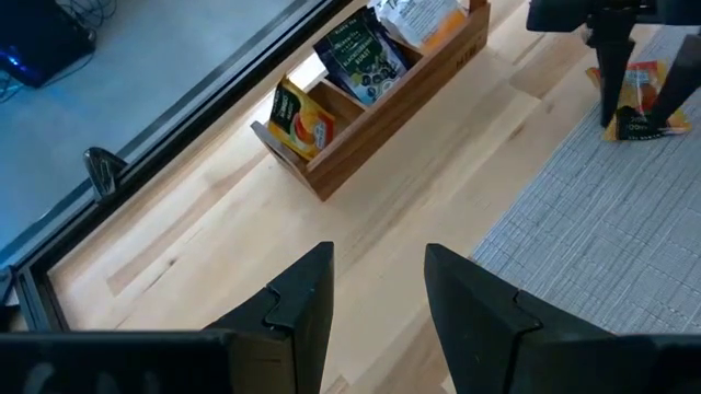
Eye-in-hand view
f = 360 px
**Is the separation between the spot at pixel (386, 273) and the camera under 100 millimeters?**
no

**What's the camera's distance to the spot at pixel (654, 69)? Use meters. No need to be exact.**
0.31 meters

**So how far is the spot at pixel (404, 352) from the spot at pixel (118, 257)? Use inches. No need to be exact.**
12 inches

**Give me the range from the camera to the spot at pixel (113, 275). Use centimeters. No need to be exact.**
36 centimeters

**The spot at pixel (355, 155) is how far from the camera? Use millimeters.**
330 millimeters

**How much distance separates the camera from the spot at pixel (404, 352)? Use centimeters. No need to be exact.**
26 centimeters

